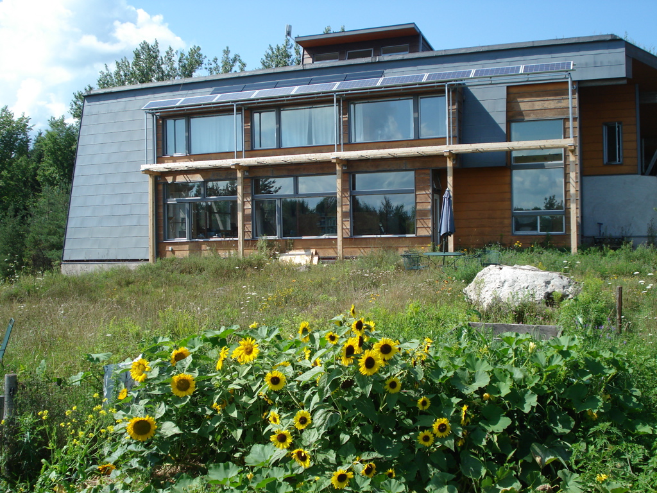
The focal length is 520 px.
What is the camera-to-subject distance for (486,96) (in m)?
15.2

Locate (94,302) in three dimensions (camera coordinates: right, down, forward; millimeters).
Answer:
(-4075, 978, 9055)

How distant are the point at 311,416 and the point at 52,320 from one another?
5.83m

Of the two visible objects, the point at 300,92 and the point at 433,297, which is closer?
the point at 433,297

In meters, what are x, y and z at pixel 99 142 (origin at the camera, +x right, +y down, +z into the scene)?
(-8.27, -3.76, 18.73)

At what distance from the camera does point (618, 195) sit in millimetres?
15578

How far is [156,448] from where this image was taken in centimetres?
295

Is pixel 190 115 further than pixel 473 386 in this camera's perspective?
Yes

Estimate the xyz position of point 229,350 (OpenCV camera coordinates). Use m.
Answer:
(-0.62, 0.66, 3.28)

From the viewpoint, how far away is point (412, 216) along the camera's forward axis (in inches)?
585

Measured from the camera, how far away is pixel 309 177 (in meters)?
15.9

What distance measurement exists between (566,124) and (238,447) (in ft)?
46.9

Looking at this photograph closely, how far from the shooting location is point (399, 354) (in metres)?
3.11

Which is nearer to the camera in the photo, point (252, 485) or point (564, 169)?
point (252, 485)

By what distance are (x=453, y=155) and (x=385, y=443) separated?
1197 cm

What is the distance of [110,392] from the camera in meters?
3.65

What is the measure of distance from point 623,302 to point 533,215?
821 cm

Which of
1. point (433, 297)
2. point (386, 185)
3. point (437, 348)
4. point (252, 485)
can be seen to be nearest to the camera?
point (252, 485)

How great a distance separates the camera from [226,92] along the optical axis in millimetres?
17578

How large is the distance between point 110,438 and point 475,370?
7.57 feet

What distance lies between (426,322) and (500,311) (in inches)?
59.4

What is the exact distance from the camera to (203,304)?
8102mm

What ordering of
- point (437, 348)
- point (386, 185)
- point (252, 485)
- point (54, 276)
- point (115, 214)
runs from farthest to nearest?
point (115, 214) > point (386, 185) > point (54, 276) > point (437, 348) > point (252, 485)
